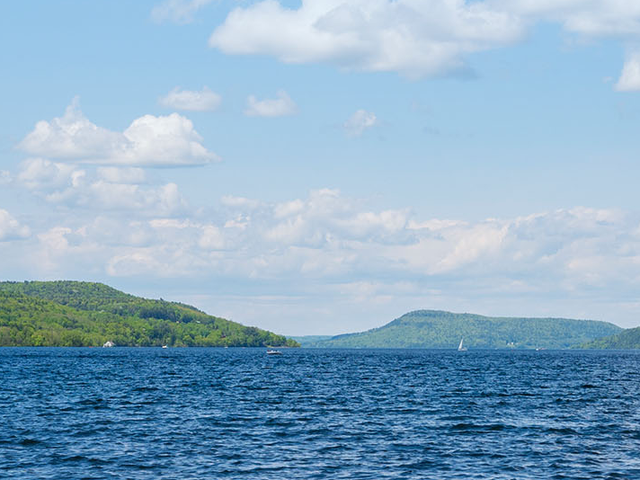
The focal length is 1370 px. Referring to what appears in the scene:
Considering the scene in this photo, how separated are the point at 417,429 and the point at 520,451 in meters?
11.6

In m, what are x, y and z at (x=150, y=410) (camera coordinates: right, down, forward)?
(-8.21, 8.30, 67.02)

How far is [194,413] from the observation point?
64.2m

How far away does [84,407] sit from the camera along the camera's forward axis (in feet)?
229

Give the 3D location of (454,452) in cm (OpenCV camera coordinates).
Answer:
(412, 649, 4167)

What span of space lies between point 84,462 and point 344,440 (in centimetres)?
1085

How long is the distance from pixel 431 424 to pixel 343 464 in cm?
1794

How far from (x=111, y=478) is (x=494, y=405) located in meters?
39.5

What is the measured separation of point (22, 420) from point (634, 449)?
2823 cm

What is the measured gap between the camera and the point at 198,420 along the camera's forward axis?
5909cm

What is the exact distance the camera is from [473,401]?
77163 mm

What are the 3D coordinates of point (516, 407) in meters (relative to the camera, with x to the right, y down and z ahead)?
(10.03, 8.54, 69.36)

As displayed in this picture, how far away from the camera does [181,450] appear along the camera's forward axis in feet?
141

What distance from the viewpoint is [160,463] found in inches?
1523

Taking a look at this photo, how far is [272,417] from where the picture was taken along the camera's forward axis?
61.3 meters

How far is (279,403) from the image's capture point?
75.7m

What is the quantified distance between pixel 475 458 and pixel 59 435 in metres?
17.2

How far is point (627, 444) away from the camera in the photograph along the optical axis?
1730 inches
